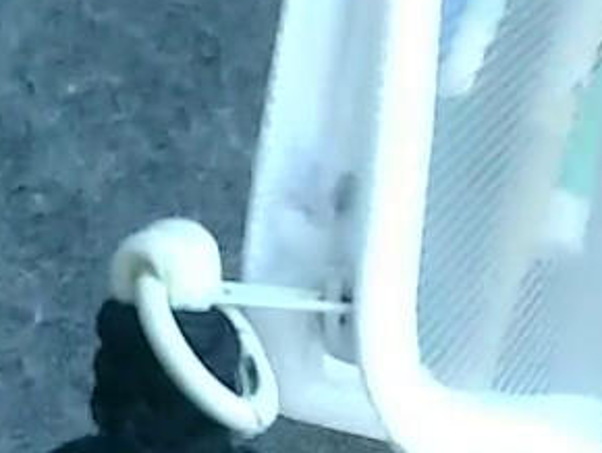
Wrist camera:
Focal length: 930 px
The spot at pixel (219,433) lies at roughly 116 millimeters from the camera.
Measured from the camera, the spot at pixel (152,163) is 208 millimeters away.
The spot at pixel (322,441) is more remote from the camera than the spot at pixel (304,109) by 65 millimeters.
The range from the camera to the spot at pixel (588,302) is 233 millimeters.
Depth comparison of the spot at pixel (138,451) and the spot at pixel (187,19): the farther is the spot at pixel (187,19).
